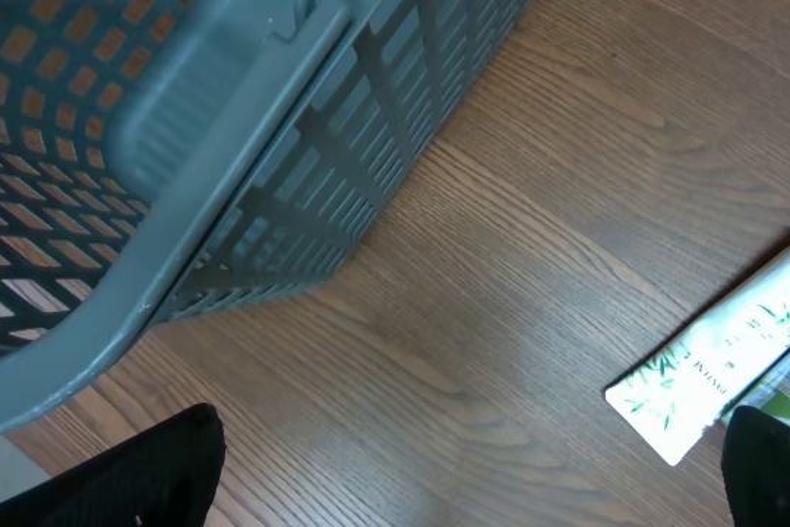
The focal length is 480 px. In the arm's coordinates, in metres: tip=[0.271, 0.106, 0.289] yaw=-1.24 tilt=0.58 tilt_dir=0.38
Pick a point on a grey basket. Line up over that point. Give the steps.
Grey basket: at (205, 163)
Where the gripper would land: (475, 349)
Offset right in the image ≈ -0.077 m
Offset up in the image ≈ 0.068 m
Image right, in the arm's axes = (cos(yaw), sin(yaw)) = (cos(-1.24), sin(-1.24)) = (0.325, -0.946)
Image up, in the arm's axes = (-sin(yaw), cos(yaw)) = (0.946, 0.325)
Move = offset right × image right + offset up × image up = -0.077 × (0.325, -0.946) + 0.068 × (0.946, 0.325) = (0.039, 0.095) m
New position = tip + move = (0.271, 0.106) + (0.039, 0.095) = (0.310, 0.201) m
Distance to move = √(0.039² + 0.095²) = 0.103 m
Already lined up (within 0.02 m)? 0.103 ≥ 0.02, so no
